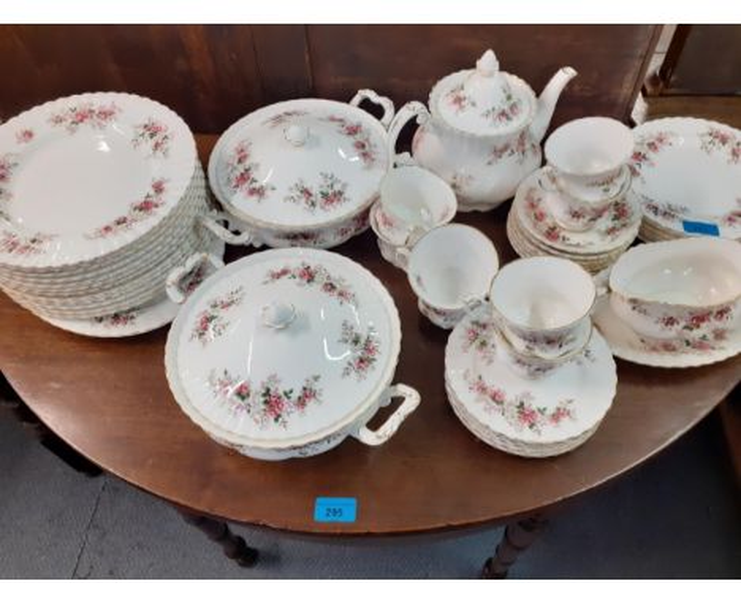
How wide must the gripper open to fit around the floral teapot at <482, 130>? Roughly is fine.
20 cm.
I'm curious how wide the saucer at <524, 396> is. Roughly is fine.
15 cm.
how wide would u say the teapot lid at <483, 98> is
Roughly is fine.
11 cm.
